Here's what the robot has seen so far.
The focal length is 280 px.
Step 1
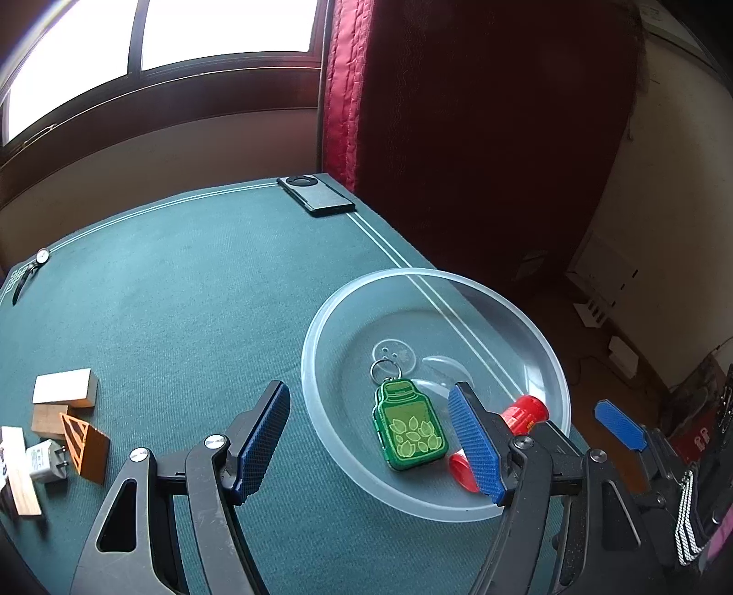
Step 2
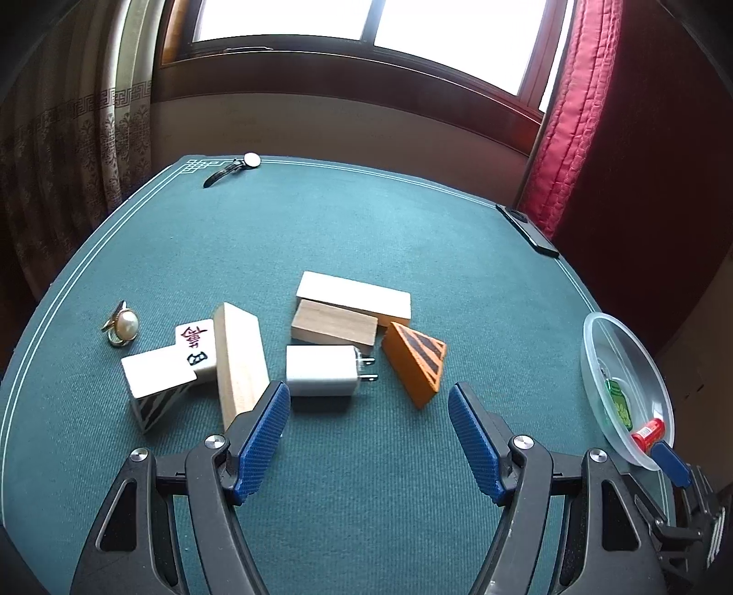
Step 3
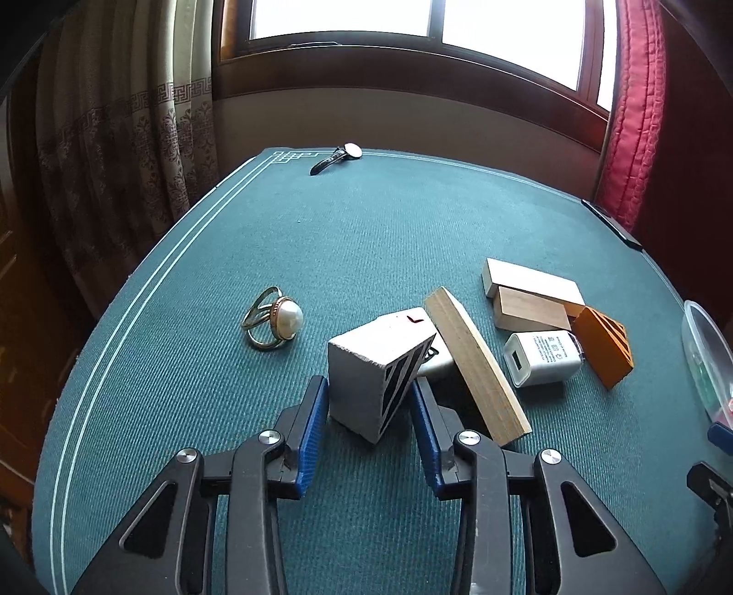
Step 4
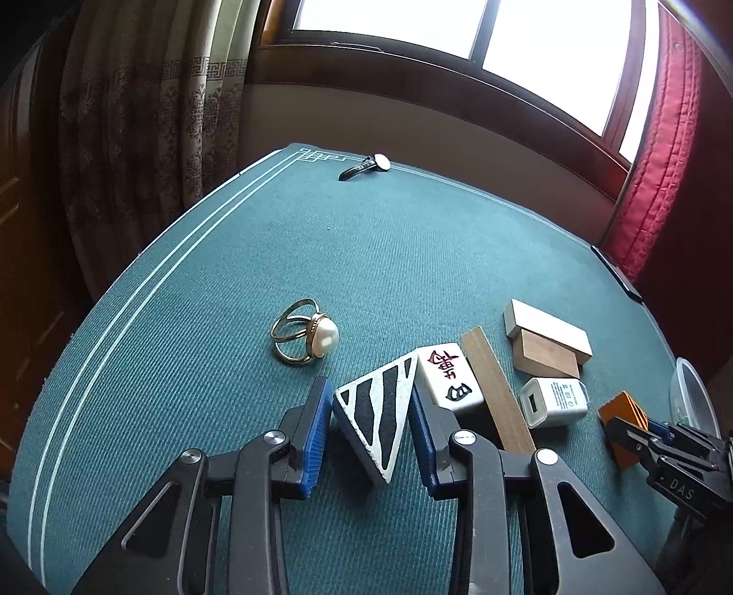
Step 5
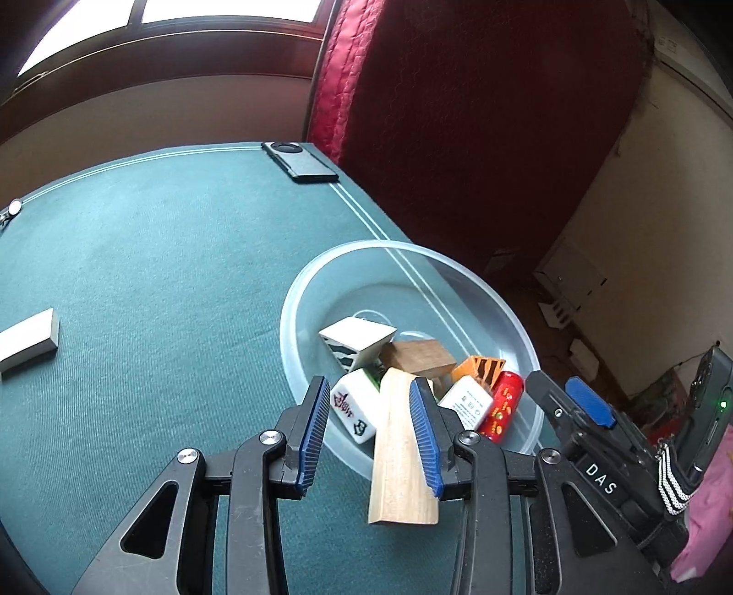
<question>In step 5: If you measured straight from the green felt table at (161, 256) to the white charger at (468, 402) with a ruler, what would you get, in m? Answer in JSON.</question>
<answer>{"value_m": 0.280}</answer>
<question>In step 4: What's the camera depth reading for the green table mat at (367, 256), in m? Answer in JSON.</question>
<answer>{"value_m": 0.230}</answer>
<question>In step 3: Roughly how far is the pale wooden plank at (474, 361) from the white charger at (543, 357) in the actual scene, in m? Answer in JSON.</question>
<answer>{"value_m": 0.049}</answer>
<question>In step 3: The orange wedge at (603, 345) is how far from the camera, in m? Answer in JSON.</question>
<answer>{"value_m": 0.144}</answer>
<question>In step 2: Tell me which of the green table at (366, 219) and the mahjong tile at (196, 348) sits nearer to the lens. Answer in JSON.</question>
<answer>{"value": "mahjong tile"}</answer>
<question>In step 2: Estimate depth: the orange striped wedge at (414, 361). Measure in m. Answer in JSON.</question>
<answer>{"value_m": 0.177}</answer>
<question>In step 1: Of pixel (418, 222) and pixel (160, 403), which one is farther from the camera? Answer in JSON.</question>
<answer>{"value": "pixel (418, 222)"}</answer>
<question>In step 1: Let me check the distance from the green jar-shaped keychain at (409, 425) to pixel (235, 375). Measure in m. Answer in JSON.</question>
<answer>{"value_m": 0.136}</answer>
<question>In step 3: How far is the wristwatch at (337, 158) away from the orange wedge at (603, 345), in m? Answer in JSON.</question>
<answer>{"value_m": 0.387}</answer>
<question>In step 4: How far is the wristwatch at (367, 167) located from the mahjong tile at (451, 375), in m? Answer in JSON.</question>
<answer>{"value_m": 0.335}</answer>
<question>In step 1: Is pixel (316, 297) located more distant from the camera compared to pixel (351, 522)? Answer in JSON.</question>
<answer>{"value": true}</answer>
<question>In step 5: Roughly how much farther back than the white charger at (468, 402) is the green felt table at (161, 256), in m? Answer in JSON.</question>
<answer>{"value_m": 0.040}</answer>
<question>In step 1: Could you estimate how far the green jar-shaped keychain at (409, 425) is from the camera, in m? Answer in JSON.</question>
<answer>{"value_m": 0.176}</answer>
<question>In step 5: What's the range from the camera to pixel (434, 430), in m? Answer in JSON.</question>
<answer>{"value_m": 0.083}</answer>
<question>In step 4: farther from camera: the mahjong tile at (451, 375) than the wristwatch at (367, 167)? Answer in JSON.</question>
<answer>{"value": false}</answer>
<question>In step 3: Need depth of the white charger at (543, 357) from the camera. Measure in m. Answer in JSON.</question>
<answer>{"value_m": 0.133}</answer>
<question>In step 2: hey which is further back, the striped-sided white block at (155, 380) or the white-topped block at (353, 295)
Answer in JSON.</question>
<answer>{"value": "white-topped block"}</answer>
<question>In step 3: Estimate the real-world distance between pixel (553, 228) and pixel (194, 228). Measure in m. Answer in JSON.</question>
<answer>{"value_m": 0.433}</answer>
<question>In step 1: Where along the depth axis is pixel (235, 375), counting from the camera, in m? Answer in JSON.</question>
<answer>{"value_m": 0.199}</answer>
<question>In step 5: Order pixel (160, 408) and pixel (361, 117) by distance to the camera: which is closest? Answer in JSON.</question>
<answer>{"value": "pixel (160, 408)"}</answer>
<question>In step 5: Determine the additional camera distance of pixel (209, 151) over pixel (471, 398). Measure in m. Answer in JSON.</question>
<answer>{"value_m": 0.193}</answer>
